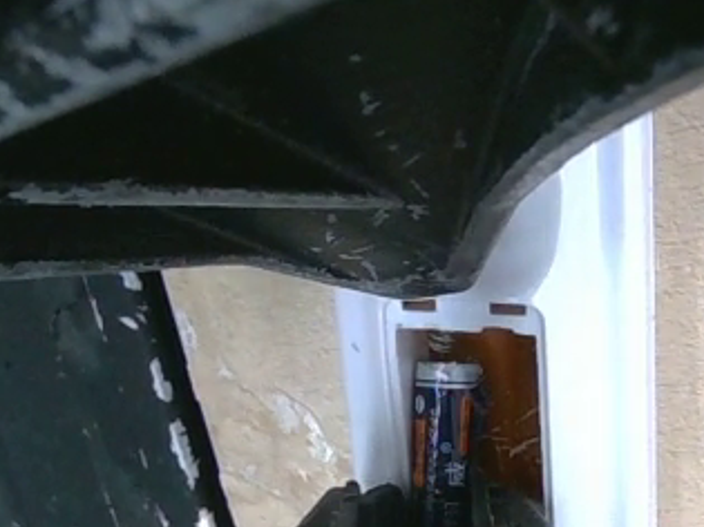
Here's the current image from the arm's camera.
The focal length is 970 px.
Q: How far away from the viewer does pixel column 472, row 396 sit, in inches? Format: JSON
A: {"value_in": 5.5}
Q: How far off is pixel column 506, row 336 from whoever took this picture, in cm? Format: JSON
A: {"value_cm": 13.7}
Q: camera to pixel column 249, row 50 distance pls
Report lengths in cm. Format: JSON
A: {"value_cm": 6.6}
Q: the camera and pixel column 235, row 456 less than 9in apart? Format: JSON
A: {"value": true}
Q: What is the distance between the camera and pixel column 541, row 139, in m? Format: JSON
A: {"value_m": 0.061}
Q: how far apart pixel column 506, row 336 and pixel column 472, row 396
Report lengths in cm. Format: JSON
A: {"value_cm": 1.1}
